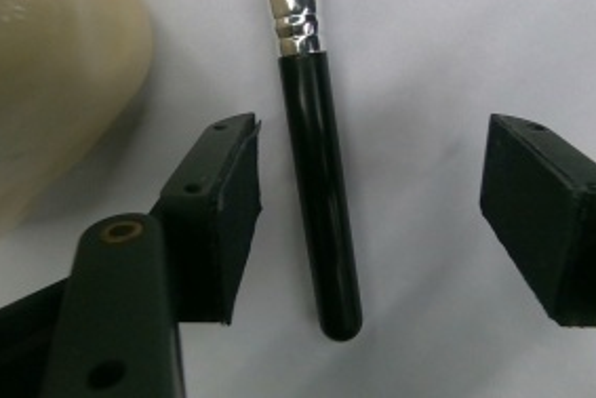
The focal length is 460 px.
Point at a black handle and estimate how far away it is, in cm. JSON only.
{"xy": [306, 89], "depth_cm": 10.9}
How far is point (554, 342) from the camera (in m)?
0.131
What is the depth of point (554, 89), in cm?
12.0
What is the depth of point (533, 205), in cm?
8.1
